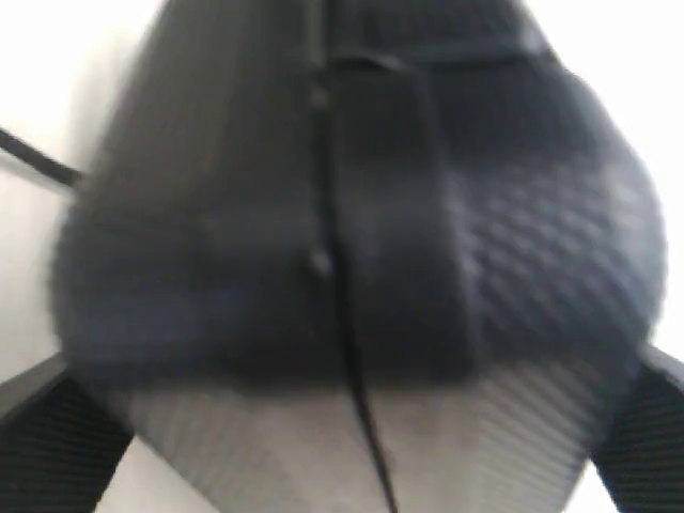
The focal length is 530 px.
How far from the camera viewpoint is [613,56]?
0.40 m

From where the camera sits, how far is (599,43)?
1.333 feet

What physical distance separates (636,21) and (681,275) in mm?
187

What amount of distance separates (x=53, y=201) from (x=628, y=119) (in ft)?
1.22

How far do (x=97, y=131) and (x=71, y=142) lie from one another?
1.4 cm

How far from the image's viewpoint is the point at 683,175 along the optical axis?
1.171 ft

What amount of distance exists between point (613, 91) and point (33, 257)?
39.1cm

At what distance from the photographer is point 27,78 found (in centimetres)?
21.7

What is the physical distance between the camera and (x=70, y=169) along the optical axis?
0.689ft

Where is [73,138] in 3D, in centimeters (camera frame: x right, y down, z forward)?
(-11.1, -4.0, 22.0)

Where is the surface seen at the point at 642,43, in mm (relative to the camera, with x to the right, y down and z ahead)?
(219, -140, 386)

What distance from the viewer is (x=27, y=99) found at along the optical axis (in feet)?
0.69

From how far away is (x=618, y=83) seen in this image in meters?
0.39

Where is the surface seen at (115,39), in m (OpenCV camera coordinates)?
(-0.114, -0.100, 0.269)

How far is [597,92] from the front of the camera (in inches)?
15.80

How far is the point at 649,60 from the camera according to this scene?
0.38 m
